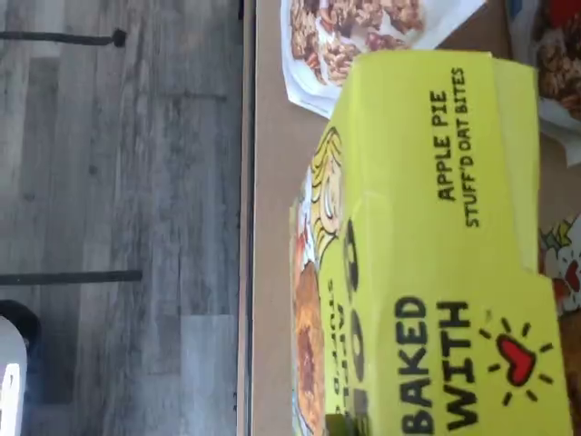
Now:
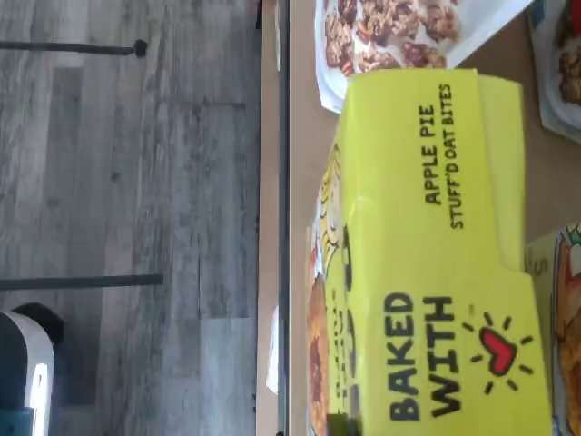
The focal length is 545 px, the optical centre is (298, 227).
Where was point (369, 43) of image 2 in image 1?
[332, 33]
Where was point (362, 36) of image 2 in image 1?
[326, 26]
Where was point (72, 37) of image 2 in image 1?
[48, 26]
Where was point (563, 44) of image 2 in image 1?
[540, 37]
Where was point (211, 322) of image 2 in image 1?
[192, 319]
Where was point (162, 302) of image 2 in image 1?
[141, 298]
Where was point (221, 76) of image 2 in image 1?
[203, 67]
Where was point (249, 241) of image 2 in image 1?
[230, 236]
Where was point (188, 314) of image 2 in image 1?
[168, 311]
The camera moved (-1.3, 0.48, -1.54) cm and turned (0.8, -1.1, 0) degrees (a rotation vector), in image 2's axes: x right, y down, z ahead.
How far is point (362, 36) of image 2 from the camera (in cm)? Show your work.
Match in image 1: (326, 26)
Lens distortion: small
With the camera's turn undone = (326, 26) rotated by (-0.8, 1.1, 0) degrees = (336, 34)
Parallax in x = 336 - 362 = -26 px
Pixels from centre = 336 - 298 = 38 px
Depth = (focal length × move right - pixels from centre × move ahead) / parallax = (545 × (-1.3) - 38 × (-1.54)) / (-26) = (-708.5 - (-58.52)) / (-26) = -649.98 / (-26) = 25.0 cm
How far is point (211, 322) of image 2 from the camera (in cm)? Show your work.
Match in image 1: (192, 319)
Lens distortion: small
With the camera's turn undone = (192, 319) rotated by (-0.8, 1.1, 0) degrees = (203, 327)
Parallax in x = 203 - 211 = -8 px, too small to triangulate
Depth ≈ 98.3 cm
